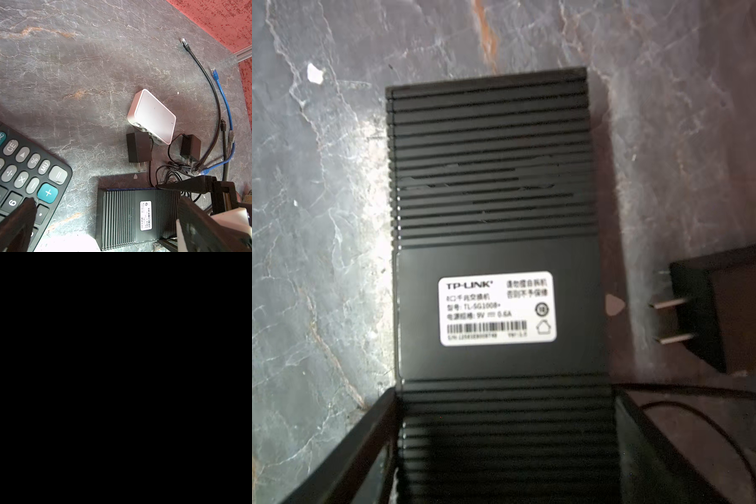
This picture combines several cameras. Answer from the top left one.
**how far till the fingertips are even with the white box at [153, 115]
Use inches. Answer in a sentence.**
Along the gripper's pointing direction, the white box at [153, 115] lies ahead of the fingertips by 7.7 in.

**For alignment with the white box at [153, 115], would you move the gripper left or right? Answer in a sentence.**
Aligning the TCP with the white box at [153, 115] requires a shift to the right.

